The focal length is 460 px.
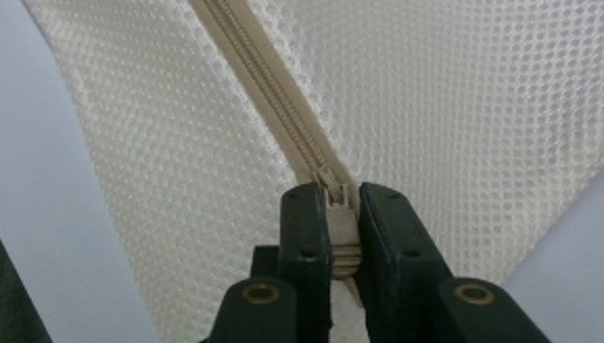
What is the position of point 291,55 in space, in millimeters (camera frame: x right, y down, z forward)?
(-3, -33, 129)

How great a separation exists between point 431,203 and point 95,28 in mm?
138

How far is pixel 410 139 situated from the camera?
0.548ft

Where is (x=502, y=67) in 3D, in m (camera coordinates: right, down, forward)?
(0.080, -0.041, 0.184)

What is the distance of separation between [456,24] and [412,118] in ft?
0.157

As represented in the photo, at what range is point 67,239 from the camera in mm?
179

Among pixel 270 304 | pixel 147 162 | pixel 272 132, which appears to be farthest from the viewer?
pixel 147 162

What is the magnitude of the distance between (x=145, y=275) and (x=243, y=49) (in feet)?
0.283

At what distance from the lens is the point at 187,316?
146mm

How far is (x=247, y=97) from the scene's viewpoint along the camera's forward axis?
0.422 ft

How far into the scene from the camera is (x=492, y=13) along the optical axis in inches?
7.38

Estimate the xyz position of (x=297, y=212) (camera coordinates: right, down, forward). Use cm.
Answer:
(-0.1, 0.8, 9.3)

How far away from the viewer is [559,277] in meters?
0.166

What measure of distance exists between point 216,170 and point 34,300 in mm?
104

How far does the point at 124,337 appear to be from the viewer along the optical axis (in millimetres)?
173

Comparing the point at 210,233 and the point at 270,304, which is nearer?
the point at 270,304

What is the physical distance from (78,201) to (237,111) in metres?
0.092

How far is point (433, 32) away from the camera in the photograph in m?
0.184

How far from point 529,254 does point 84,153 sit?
17.9 cm

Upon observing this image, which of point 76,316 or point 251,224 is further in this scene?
point 76,316

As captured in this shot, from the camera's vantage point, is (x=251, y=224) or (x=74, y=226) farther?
(x=74, y=226)

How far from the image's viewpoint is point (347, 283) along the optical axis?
106 millimetres

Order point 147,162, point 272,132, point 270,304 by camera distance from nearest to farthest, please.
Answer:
1. point 270,304
2. point 272,132
3. point 147,162
